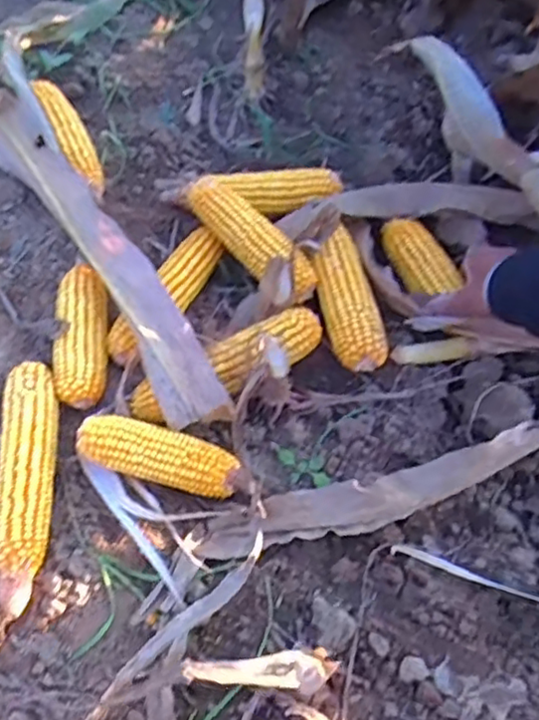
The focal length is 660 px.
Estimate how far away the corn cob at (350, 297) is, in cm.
67.6
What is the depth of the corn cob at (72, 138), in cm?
82.9
